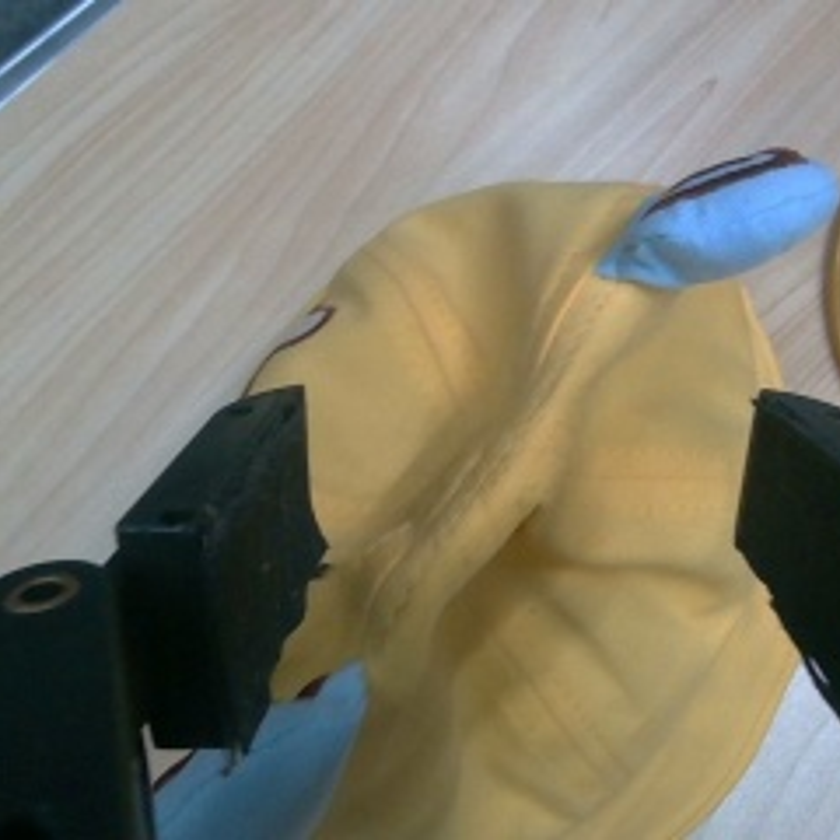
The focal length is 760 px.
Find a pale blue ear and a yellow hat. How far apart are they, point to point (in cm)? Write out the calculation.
Pale blue ear: at (754, 201), depth ≈ 11.8 cm
Yellow hat: at (537, 596), depth ≈ 15.2 cm
Gap in the image plane ≈ 7.6 cm
Depth gap = 15.2 − 11.8 = 3.4 cm
Straight-line distance = √(gap in the image plane² + depth gap²) = √(7.6² + 3.4²) = 8.3 cm
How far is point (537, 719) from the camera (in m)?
0.158
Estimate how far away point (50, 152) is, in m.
0.283
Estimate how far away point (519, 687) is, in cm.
15.5
